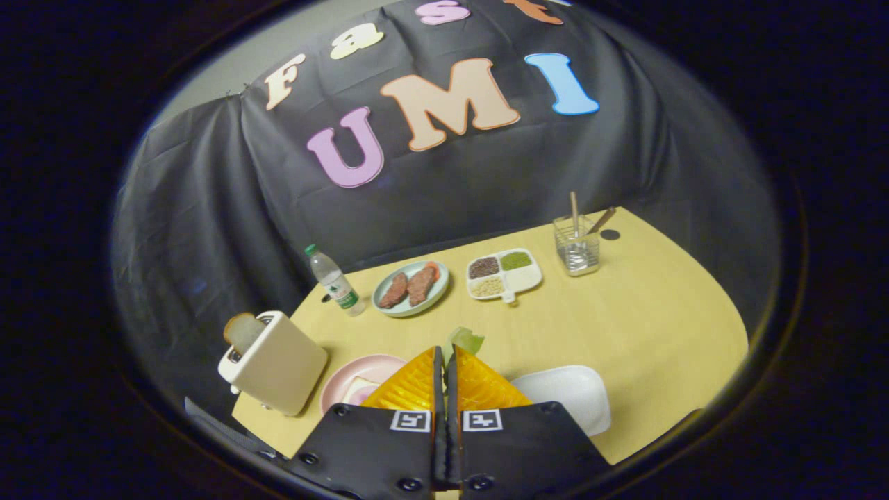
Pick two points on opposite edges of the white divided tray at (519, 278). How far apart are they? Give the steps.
Physical size ≈ 16.9 cm
Opposite edges: (466, 286), (539, 268)
Size in pixels = √((539 - 466)² + (286 - 268)²) = 75 px
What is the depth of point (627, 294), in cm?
33.3
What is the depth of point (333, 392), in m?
0.301
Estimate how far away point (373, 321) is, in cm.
51.1
